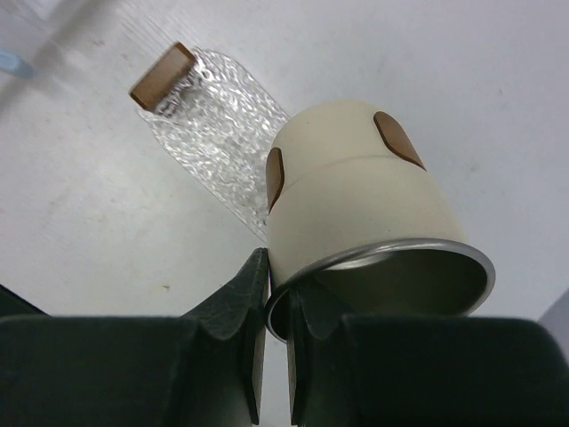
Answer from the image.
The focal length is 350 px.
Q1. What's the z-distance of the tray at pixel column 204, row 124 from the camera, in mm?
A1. 366 millimetres

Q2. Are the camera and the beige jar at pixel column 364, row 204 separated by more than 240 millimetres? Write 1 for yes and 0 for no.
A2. 0

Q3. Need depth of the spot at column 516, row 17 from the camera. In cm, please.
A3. 38.9 centimetres

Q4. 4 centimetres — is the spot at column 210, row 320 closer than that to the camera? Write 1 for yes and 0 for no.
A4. 0

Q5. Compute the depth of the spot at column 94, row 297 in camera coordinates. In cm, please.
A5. 39.0 centimetres

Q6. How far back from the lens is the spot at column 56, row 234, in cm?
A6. 37.1 centimetres

